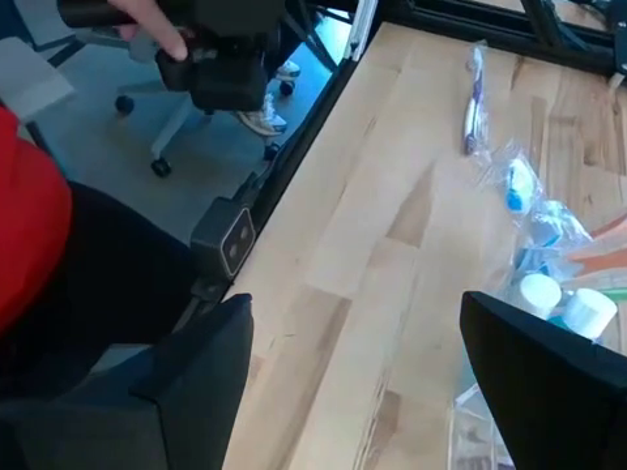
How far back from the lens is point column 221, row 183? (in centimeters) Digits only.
148.7
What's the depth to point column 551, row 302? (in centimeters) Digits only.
23.5
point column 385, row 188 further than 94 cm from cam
No.
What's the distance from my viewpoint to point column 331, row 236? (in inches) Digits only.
14.6
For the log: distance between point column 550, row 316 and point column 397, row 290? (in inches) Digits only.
4.7
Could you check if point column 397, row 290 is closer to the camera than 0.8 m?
Yes.
